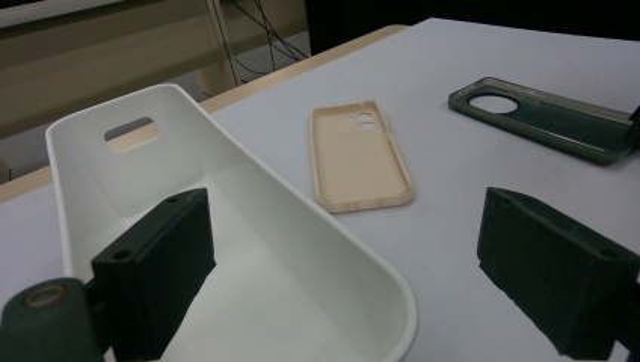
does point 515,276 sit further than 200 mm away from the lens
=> No
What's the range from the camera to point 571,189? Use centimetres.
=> Roughly 26.4 cm.
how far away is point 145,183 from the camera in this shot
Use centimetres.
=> Roughly 30.0 cm from the viewpoint.
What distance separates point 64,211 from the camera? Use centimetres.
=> 16.1 cm from the camera.
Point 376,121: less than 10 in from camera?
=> No
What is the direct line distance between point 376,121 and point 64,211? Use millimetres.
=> Looks like 302 mm.
